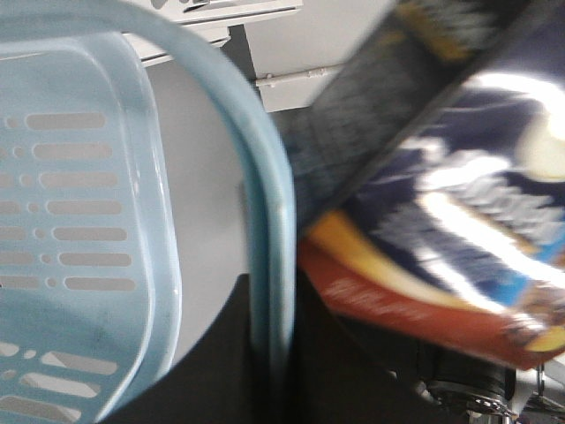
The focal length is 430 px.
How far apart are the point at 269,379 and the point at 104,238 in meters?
0.194

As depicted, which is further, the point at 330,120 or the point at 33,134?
the point at 33,134

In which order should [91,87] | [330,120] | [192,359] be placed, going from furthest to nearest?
[91,87] → [330,120] → [192,359]

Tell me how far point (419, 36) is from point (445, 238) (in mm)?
51

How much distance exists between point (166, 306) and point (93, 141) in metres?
0.100

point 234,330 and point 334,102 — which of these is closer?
point 234,330

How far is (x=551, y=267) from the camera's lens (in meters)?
0.146

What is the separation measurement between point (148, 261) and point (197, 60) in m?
0.185

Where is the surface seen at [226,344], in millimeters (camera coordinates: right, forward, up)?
(-8, 78, -27)

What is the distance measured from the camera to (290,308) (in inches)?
3.56

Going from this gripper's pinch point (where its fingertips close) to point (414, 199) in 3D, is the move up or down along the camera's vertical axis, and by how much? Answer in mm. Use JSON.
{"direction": "up", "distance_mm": 29}

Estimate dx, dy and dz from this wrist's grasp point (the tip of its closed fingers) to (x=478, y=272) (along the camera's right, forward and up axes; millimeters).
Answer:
(64, 19, 6)

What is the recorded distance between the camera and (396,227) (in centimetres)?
11.2

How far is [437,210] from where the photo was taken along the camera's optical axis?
11.0cm

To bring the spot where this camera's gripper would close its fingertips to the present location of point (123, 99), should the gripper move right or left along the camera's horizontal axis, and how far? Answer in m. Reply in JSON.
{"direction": "left", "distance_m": 0.076}

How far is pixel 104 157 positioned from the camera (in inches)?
9.40

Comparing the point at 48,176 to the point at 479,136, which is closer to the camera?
the point at 479,136

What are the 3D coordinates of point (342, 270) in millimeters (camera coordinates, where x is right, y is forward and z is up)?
(19, 121, -21)

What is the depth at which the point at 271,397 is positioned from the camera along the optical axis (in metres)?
0.090

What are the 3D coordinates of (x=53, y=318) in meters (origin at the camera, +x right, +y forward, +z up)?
(-0.135, 0.270, -0.076)

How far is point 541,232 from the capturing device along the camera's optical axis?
0.149 m

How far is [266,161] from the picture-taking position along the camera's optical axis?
0.090 metres

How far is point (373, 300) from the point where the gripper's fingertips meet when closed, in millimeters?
46

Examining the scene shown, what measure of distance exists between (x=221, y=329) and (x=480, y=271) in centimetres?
8.3

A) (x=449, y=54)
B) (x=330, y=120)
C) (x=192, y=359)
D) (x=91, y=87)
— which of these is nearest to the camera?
(x=192, y=359)

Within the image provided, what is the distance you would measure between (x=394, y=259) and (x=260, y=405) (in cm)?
6.8

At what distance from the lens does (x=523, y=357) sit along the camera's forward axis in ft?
0.554
